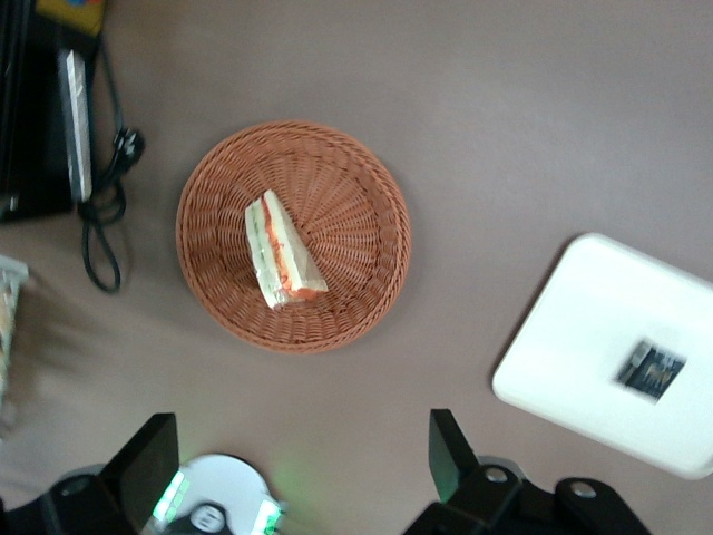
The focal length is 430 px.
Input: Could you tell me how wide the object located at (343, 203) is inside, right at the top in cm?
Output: 27.5 cm
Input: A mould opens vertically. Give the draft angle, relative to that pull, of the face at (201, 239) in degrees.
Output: 32 deg
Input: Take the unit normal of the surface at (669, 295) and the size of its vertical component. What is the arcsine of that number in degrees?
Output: 90 deg
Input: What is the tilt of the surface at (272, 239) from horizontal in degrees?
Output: 39 deg
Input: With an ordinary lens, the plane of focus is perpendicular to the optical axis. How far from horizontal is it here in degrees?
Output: 15 deg
